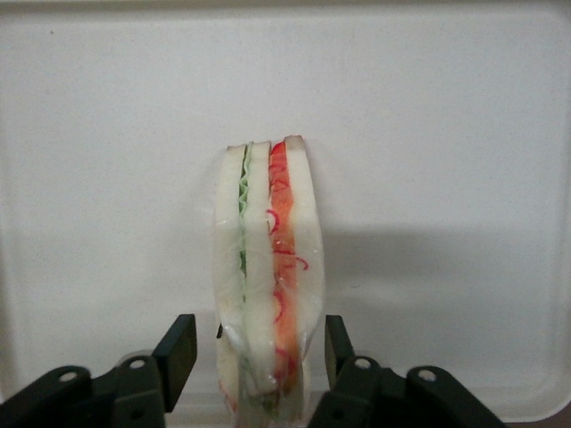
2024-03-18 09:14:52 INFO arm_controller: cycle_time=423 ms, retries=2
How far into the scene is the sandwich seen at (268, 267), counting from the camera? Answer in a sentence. It's 14.8 centimeters away.
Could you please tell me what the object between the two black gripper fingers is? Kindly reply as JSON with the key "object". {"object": "wrapped sandwich"}
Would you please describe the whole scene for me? A sandwich in clear wrapping, with white bread and layers of green and orange-red filling, sits in a plain white tray. Two black gripper fingers reach in from the bottom of the picture, one on either side of it. The rest of the tray looks empty, with soft shadows across its surface.
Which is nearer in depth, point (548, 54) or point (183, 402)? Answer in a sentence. I'd say point (548, 54).
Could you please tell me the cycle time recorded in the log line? The recorded cycle time is 423 ms.
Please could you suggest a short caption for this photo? Gripper poised around a packaged snack
